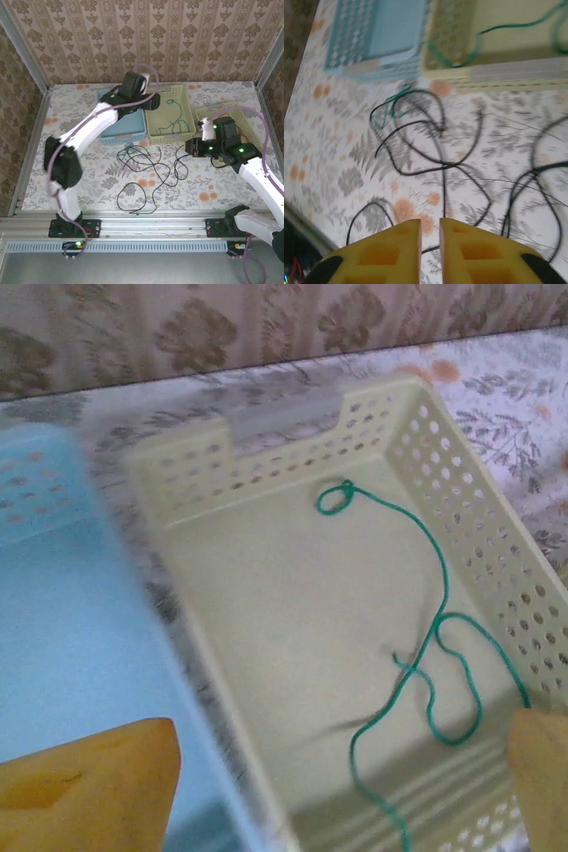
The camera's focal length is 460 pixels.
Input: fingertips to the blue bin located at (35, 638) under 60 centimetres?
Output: yes
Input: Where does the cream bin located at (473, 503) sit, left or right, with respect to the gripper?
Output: right
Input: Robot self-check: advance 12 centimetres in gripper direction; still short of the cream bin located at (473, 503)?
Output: yes
